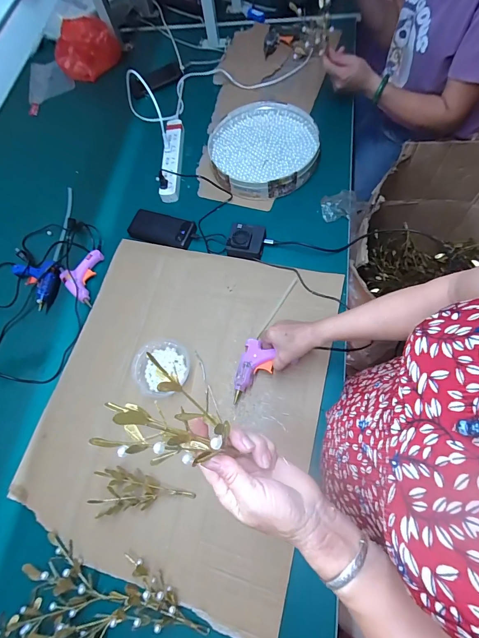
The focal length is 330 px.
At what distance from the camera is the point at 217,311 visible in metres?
0.690

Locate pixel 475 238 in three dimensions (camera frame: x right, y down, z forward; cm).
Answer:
(71.9, -24.7, 99.8)

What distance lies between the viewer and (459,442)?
0.221 m

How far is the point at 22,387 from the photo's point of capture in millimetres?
704

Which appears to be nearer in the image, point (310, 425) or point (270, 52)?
point (310, 425)

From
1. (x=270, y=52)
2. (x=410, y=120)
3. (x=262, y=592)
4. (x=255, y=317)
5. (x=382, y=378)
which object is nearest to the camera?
(x=382, y=378)

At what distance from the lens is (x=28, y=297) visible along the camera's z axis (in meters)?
0.785

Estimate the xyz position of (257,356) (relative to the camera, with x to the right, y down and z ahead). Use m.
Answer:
(0.033, 0.069, 0.608)

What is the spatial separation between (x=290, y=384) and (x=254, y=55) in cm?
107.2

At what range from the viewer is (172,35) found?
1.267 m

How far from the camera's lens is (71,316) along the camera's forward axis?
2.434 feet

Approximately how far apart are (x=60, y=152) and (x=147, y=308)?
67.2 centimetres

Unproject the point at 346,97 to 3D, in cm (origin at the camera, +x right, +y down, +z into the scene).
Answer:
(29.1, -60.6, 89.3)

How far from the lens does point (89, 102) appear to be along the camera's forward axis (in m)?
1.117

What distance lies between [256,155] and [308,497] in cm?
79.5

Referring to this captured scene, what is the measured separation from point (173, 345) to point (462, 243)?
94.6cm

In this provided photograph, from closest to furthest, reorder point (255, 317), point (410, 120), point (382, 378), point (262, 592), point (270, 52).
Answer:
point (382, 378) < point (262, 592) < point (255, 317) < point (410, 120) < point (270, 52)

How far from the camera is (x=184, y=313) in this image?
2.275ft

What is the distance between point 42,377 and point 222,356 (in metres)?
0.397

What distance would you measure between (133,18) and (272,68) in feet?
2.511

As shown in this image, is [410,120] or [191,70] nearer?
[410,120]

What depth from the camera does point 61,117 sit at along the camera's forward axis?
110.9cm

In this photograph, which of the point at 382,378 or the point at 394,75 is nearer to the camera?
the point at 382,378
